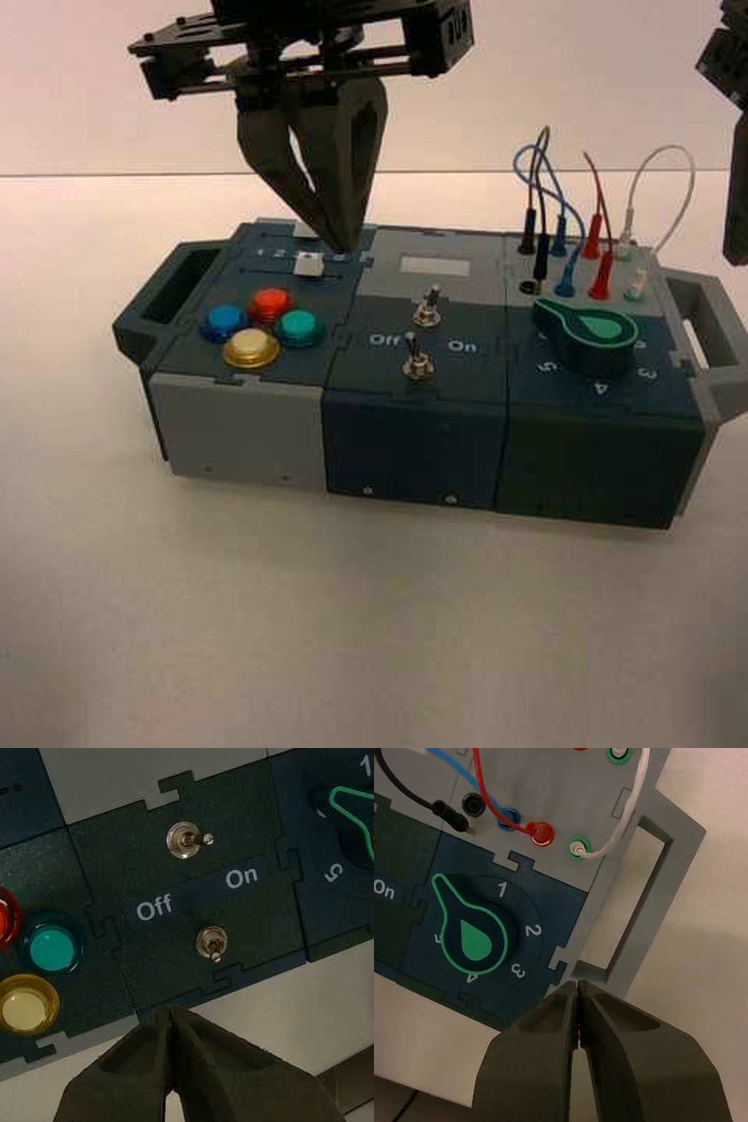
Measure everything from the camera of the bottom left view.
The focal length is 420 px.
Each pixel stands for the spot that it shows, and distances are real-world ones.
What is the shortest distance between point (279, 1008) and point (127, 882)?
0.649ft

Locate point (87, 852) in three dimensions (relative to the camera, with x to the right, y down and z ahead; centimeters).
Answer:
(-4.6, -3.8, 19.1)

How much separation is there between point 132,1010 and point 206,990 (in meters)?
0.041

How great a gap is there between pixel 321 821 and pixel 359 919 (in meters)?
0.059

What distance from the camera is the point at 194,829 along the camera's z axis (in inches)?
7.87

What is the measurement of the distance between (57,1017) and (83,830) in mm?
93

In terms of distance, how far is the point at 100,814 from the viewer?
0.189 meters

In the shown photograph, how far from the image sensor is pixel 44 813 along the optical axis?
18.1cm

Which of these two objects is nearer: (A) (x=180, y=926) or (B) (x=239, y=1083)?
(B) (x=239, y=1083)

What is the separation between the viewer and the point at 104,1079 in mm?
82

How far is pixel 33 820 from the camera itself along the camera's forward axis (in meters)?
0.181

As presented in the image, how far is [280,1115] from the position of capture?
0.073 m

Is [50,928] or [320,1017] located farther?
[320,1017]

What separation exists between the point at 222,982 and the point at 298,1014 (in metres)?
0.149

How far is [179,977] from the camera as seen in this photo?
22.1 centimetres

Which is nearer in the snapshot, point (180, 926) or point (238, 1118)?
point (238, 1118)

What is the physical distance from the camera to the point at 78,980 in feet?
0.676

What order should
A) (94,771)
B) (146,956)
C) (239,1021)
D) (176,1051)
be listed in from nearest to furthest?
1. (176,1051)
2. (94,771)
3. (146,956)
4. (239,1021)

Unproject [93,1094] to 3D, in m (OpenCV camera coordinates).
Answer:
(-0.017, 0.030, 0.076)

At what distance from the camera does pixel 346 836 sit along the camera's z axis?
21.7 cm

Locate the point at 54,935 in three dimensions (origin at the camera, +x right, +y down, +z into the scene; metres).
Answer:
(-0.061, 0.000, 0.188)

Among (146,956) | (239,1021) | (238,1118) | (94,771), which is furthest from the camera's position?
(239,1021)

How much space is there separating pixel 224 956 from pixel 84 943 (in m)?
0.073
